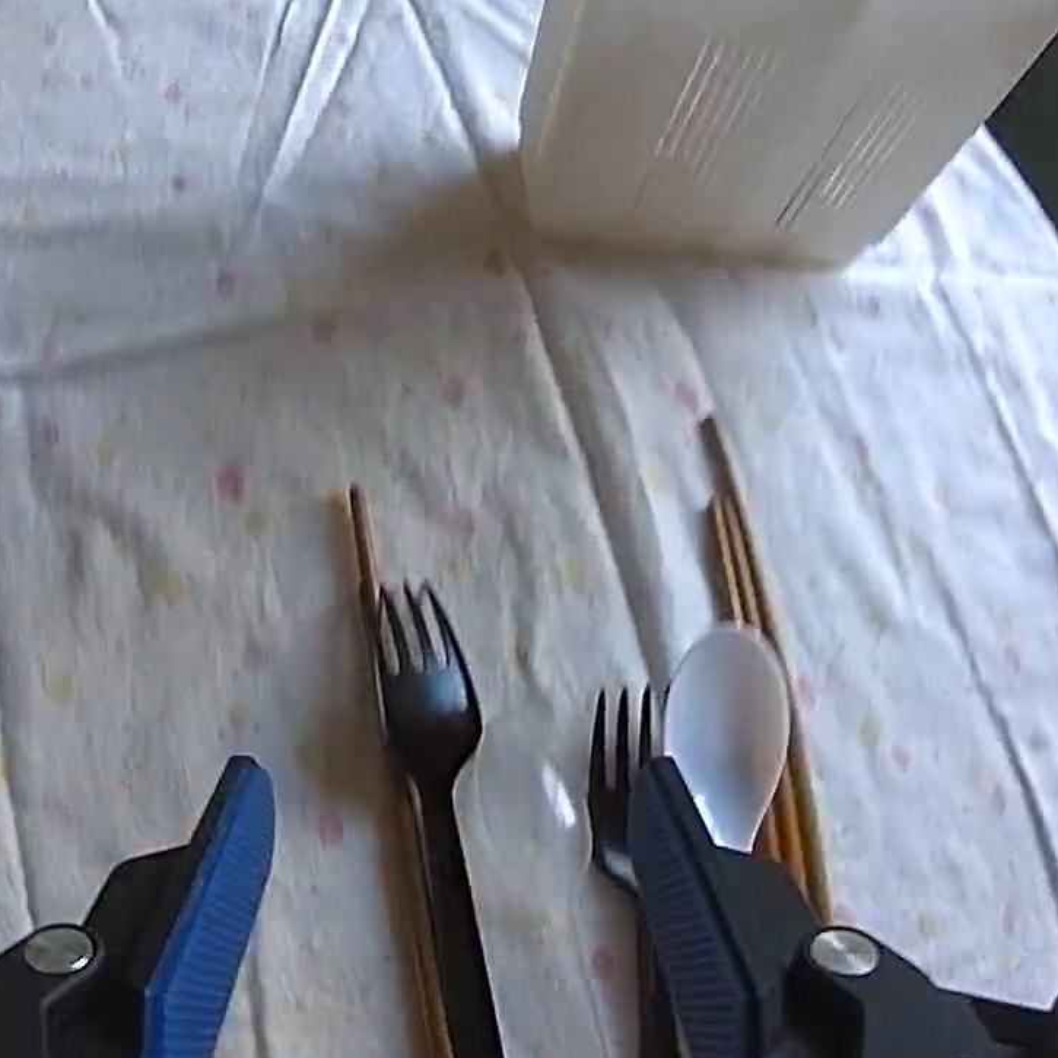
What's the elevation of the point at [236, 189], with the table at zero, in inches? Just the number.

0.0

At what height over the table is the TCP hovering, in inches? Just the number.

3.9

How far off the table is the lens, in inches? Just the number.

9.2

